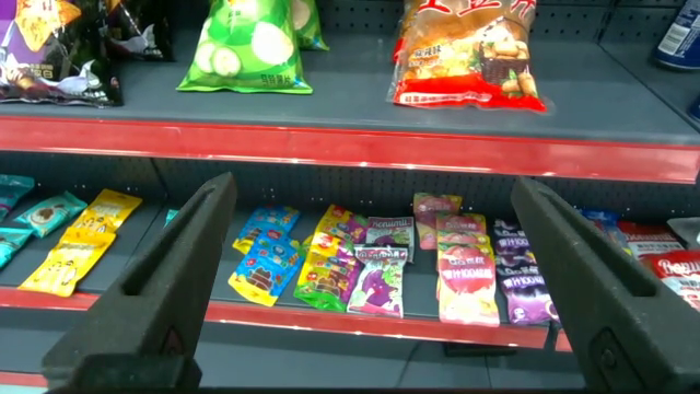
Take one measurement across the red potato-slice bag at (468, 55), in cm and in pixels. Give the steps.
Physical span ≈ 15.1 cm
Edge pixels: (397, 55), (529, 55)
Span in the image = 529 − 397 = 132 px
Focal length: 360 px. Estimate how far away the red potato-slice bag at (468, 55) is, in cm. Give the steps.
Distance from the camera = focal length × physical span / span in the image = 360 × 15.1 / 132 = 41.2 cm
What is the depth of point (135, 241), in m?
0.806
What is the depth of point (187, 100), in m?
0.437
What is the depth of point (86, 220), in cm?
83.0
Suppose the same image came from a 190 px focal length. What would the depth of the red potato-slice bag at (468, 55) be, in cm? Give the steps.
Distance from the camera = focal length × physical span / span in the image = 190 × 15.1 / 132 = 21.7 cm
